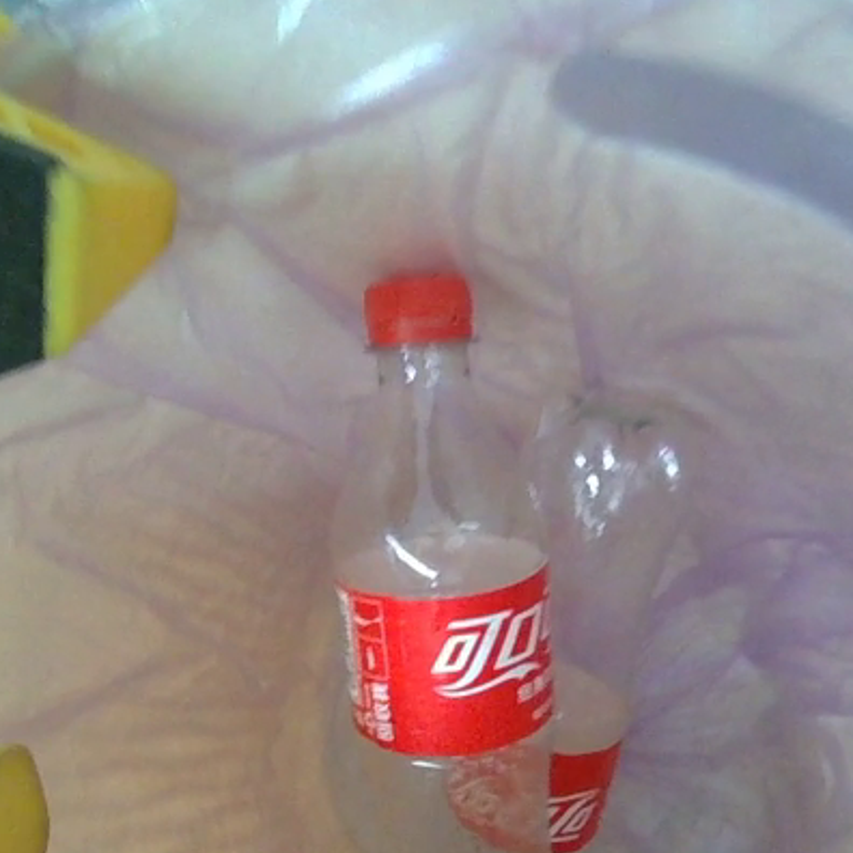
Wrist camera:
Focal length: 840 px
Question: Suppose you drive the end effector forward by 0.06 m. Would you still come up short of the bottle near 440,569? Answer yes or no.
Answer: Yes

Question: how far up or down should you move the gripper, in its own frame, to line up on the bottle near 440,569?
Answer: 0.053 m down

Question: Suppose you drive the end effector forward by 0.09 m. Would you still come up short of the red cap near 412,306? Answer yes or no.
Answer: Yes

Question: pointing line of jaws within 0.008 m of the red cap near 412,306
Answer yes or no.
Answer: No

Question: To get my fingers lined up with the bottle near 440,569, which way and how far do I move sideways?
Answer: 0.003 m to the left

